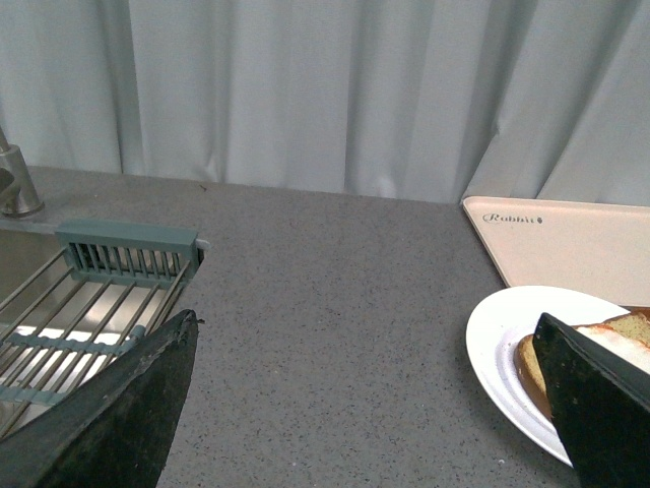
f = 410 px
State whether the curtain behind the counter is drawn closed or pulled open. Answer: Drawn closed
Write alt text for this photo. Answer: A grey counter with a rack over a sink on the left and a white plate of bread beside a pale board on the right, in front of a light curtain.
From the camera's point of view, how much farther is the grey-green rack at (123, 254) than the plate at (497, 346) in inches? Reply in plain English. Answer: The front-to-back separation from the plate at (497, 346) back to the grey-green rack at (123, 254) is 5.4 inches.
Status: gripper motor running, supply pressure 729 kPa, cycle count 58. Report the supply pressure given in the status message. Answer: The supply pressure is 729 kPa.
How far does the tap at (12, 183) lie from the point of view of this shot in inches? Reply in plain English. Answer: The z-distance from the camera to the tap at (12, 183) is 22.2 inches.
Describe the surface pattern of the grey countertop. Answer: The countertop is dark grey with a fine speckled pattern.
